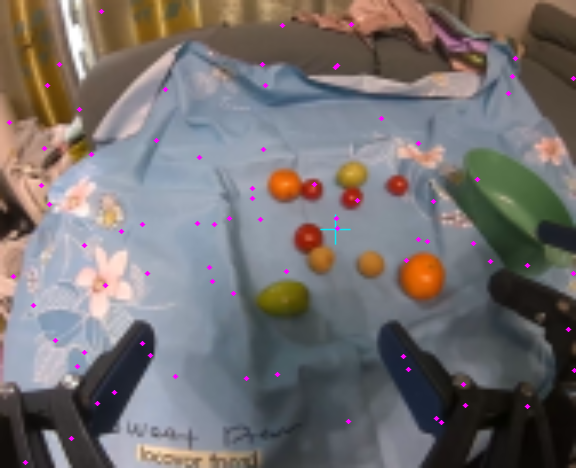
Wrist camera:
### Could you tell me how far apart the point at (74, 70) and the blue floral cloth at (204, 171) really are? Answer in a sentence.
The point at (74, 70) and the blue floral cloth at (204, 171) are 0.868 meters apart.

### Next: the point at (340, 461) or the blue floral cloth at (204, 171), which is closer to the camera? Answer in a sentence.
When the point at (340, 461) and the blue floral cloth at (204, 171) are compared by distance to the camera, the closer is the point at (340, 461).

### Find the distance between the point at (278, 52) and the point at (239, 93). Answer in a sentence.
A straight line from the point at (278, 52) to the point at (239, 93) would be 0.138 meters long.

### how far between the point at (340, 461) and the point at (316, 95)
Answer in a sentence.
A straight line from the point at (340, 461) to the point at (316, 95) would be 0.651 meters long.

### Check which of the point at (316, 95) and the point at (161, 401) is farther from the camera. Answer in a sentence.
When the point at (316, 95) and the point at (161, 401) are compared by camera distance, the farther is the point at (316, 95).

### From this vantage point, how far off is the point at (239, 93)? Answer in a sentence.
The estimated depth of the point at (239, 93) from the camera is 0.538 meters.

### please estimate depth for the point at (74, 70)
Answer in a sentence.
Measured from the camera, the point at (74, 70) is 0.597 meters away.

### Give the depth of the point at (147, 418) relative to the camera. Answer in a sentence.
From the viewpoint of this photo, the point at (147, 418) is 0.156 meters away.

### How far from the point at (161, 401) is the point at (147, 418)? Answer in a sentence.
The 3D distance between the point at (147, 418) and the point at (161, 401) comes to 0.020 meters.

